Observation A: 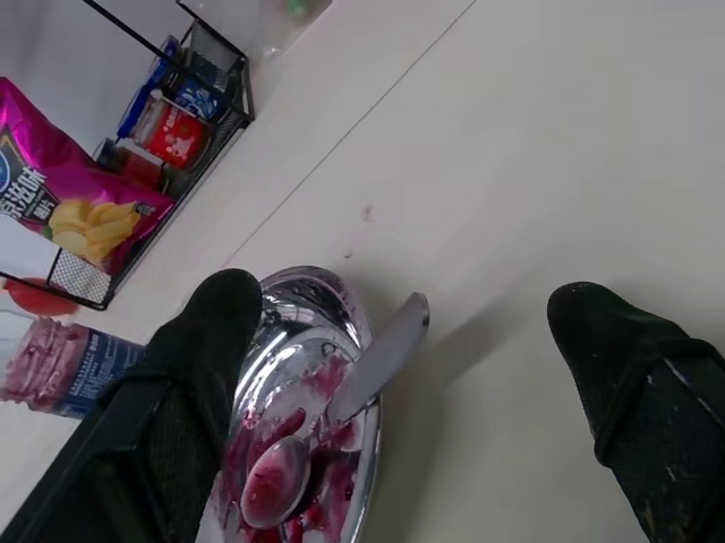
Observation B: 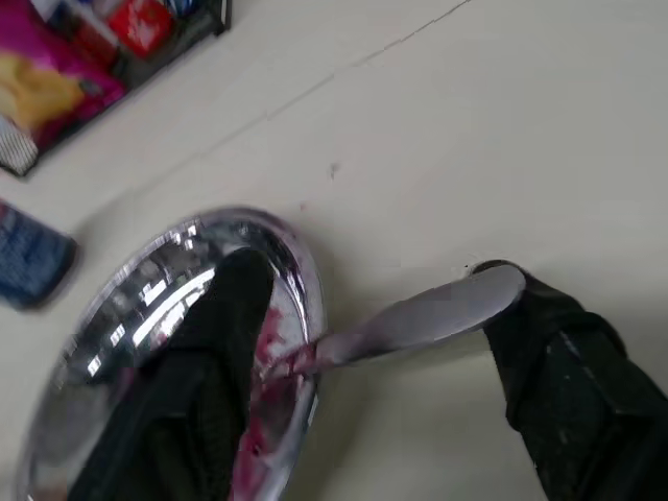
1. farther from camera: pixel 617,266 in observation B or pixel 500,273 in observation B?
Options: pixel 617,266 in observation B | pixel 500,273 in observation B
pixel 617,266 in observation B
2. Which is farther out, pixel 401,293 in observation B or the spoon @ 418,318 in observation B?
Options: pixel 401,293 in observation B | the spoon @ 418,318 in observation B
pixel 401,293 in observation B
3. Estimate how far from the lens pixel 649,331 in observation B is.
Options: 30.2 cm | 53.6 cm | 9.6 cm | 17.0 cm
9.6 cm
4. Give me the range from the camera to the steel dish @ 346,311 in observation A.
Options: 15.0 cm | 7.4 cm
15.0 cm
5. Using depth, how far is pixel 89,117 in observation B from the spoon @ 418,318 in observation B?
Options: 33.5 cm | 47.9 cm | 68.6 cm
47.9 cm
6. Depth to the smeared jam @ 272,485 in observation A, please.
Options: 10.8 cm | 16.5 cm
16.5 cm
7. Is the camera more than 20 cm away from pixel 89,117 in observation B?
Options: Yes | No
Yes
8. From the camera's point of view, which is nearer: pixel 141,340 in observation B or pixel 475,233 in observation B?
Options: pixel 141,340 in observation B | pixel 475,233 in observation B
pixel 475,233 in observation B
